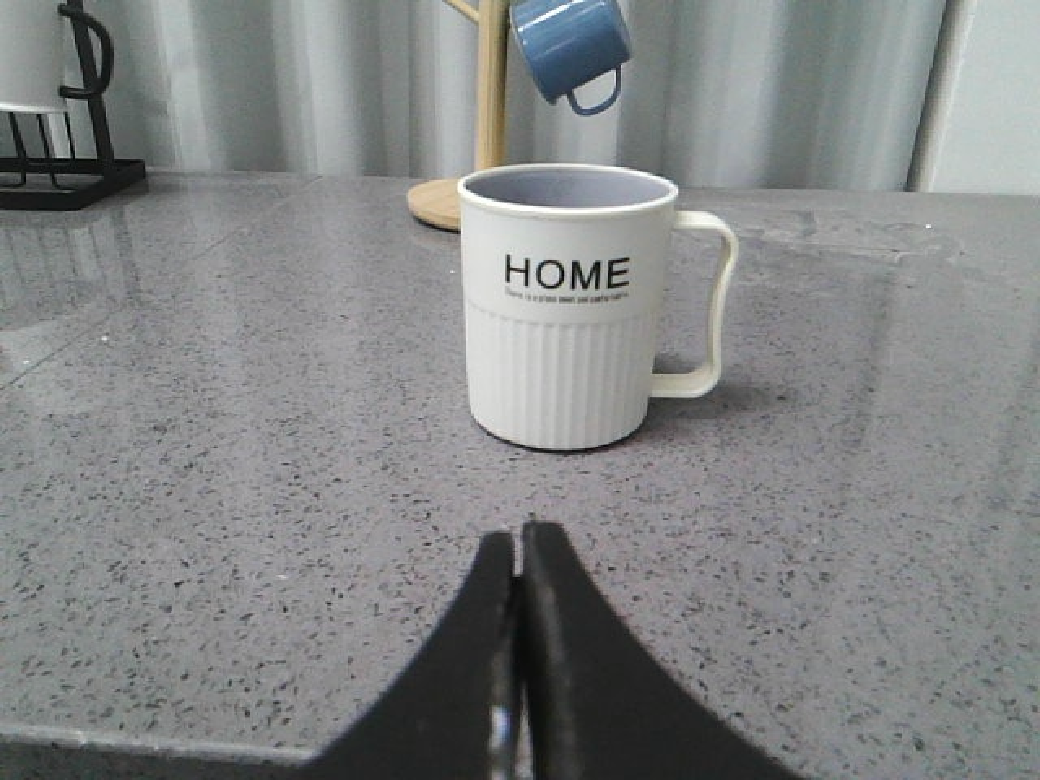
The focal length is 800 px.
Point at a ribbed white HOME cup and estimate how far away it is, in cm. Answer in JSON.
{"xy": [564, 307], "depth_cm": 28.4}
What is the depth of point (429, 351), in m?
0.40
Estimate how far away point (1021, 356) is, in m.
0.41
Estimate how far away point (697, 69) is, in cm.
73.3
